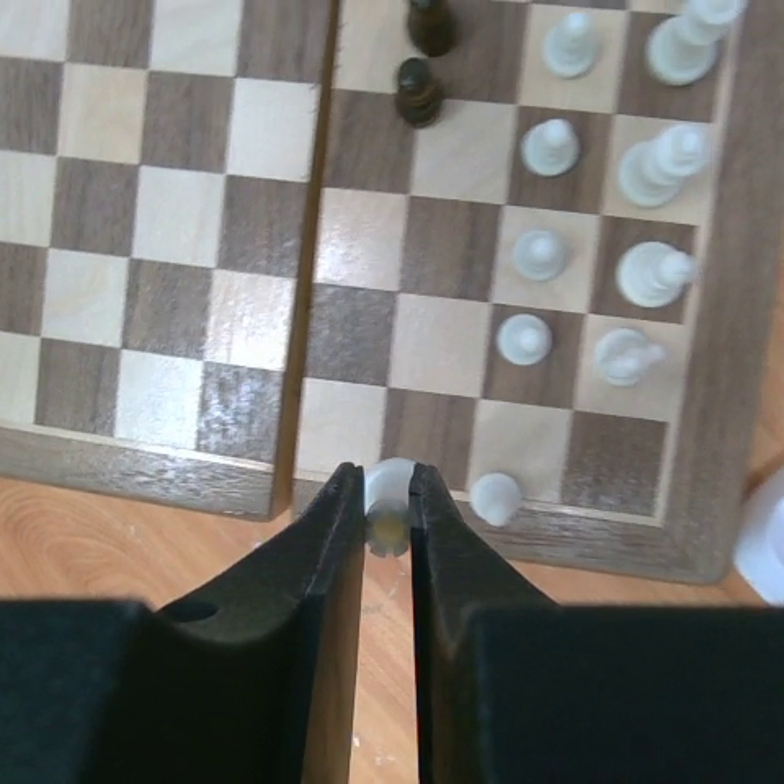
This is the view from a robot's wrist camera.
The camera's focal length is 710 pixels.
From the image, the width of the white pawn seen at column 552, row 139 is estimated at 17 millimeters.
Measured from the camera, the dark pawn seen at column 417, row 85 is 195 millimeters away.
Seen from the camera, the white pawn seen at column 552, row 139 lies at a depth of 210 millimeters.
Taking depth into account, the dark pawn seen at column 417, row 85 and the white pawn seen at column 552, row 139 are 44 millimeters apart.
